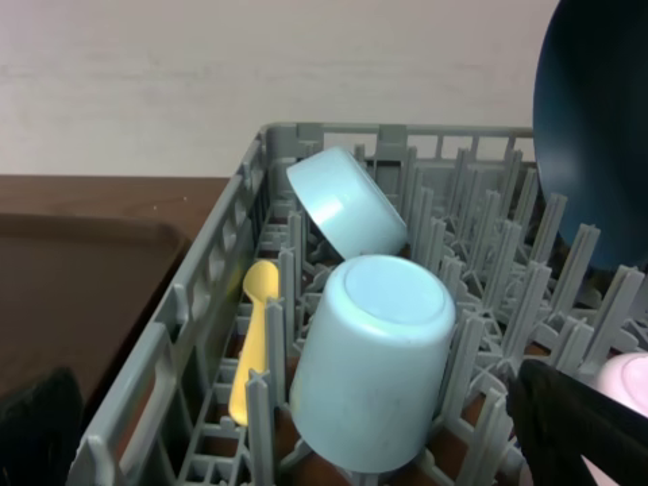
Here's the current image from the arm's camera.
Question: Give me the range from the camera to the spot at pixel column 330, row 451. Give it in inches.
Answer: About 8.3 in.

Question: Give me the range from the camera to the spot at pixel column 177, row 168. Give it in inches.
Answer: About 23.7 in.

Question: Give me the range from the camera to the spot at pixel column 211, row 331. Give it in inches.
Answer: About 11.2 in.

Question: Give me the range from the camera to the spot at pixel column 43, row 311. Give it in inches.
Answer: About 14.0 in.

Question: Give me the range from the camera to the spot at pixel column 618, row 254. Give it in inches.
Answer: About 12.8 in.

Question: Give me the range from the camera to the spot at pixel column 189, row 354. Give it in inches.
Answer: About 9.8 in.

